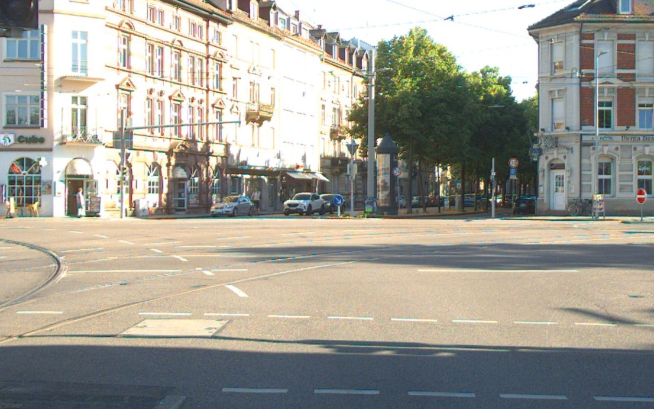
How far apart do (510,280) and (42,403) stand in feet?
32.4

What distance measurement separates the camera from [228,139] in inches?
3037

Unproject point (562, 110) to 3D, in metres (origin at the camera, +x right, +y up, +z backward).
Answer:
(14.52, 5.52, -58.10)

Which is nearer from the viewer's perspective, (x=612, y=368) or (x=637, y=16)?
(x=612, y=368)

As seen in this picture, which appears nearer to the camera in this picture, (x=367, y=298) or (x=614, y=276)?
(x=367, y=298)

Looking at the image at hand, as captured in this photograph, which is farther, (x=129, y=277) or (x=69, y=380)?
(x=129, y=277)

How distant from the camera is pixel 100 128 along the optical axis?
59.5 metres

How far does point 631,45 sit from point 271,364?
53.5m

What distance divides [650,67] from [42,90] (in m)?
36.7

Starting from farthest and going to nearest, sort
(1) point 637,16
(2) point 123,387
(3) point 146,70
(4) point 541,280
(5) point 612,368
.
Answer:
(3) point 146,70 > (1) point 637,16 > (4) point 541,280 > (5) point 612,368 > (2) point 123,387

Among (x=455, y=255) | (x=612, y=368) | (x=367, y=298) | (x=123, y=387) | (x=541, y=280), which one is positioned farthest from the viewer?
(x=455, y=255)

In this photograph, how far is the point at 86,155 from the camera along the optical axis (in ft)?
193

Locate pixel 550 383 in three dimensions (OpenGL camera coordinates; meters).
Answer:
(1.76, -1.34, -7.46)

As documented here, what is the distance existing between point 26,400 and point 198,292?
21.3ft

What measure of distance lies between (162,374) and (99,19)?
5463cm

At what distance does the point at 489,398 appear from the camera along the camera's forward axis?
688cm

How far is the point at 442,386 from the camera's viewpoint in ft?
24.0

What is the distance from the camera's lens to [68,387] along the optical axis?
7035mm

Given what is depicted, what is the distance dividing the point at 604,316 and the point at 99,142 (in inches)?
1983

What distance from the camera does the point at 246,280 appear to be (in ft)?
48.4

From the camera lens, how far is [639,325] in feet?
34.5

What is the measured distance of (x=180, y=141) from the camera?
226 feet

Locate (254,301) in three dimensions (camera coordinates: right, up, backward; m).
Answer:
(-0.90, -1.15, -12.02)
